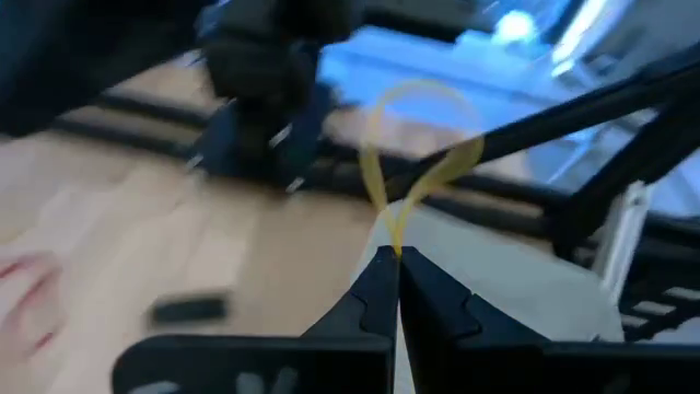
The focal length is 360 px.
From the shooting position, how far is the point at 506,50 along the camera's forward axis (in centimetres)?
260.9

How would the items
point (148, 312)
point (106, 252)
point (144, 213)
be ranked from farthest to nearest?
point (144, 213) → point (106, 252) → point (148, 312)

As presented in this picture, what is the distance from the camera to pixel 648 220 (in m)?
0.435

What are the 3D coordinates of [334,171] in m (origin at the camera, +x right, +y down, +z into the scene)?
(-0.021, -0.033, 0.396)

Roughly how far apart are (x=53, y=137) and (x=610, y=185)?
577 mm

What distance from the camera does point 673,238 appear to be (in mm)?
422

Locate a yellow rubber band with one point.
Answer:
(421, 122)

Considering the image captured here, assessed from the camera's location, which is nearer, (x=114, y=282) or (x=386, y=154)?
(x=114, y=282)

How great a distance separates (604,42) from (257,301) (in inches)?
69.72

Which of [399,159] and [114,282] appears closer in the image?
[114,282]

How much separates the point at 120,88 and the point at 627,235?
580 mm

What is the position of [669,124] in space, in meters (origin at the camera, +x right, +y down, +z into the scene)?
(0.255, -0.062, 0.283)

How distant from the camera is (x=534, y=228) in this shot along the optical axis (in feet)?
1.335

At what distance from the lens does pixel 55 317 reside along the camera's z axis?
0.268 metres

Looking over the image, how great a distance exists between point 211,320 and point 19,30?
0.231 meters

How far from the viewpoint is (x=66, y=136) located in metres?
0.385

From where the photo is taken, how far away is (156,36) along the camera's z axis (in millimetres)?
157

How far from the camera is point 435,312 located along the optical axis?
0.216 ft
